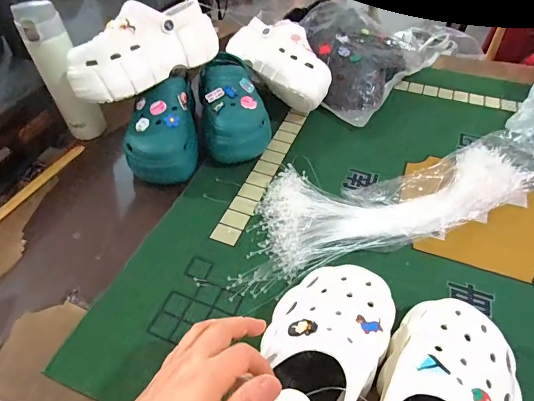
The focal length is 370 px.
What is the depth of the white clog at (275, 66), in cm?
72.6
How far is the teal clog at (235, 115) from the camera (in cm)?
66.3
